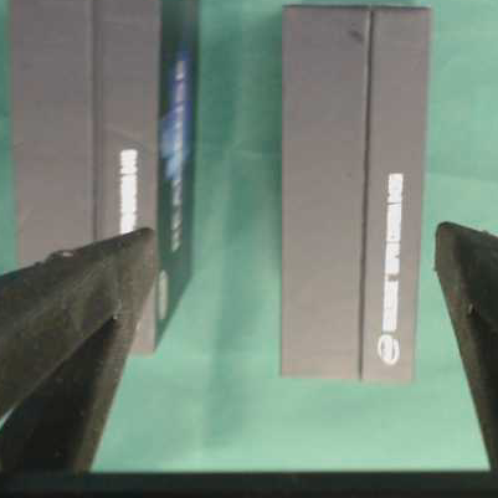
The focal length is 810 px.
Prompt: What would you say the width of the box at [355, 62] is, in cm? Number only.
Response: 5.2

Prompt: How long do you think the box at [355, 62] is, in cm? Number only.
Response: 14.2

